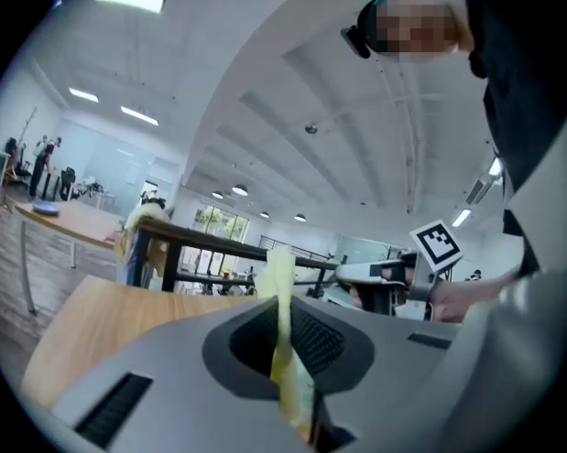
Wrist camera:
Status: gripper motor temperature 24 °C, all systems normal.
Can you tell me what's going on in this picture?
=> A wide-angle view from a gripper shows a pale yellow, soft-looking strip in front of the camera, with a person leaning in at the right and a bright, open room with tables and ceiling lights behind.
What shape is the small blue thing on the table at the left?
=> It looks rounded and flat.
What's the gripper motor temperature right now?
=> The gripper motor temperature is 24 °C.
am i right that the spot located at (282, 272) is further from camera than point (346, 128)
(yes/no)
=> no
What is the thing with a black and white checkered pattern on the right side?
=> It's a square marker tag with a black and white pattern, like those used for tracking.
